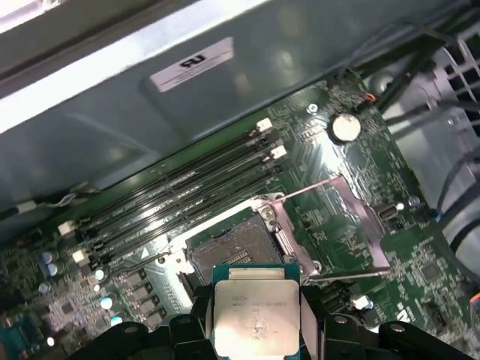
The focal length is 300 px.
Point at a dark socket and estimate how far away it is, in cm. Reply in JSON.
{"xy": [233, 251], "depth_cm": 21.0}
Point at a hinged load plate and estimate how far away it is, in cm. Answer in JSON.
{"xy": [367, 225], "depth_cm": 21.6}
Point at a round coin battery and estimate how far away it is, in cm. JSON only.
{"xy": [345, 127], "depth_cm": 21.2}
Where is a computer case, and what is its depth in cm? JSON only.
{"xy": [113, 143], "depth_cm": 14.3}
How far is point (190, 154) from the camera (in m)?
0.213
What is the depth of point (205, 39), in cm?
9.1
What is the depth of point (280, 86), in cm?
19.3
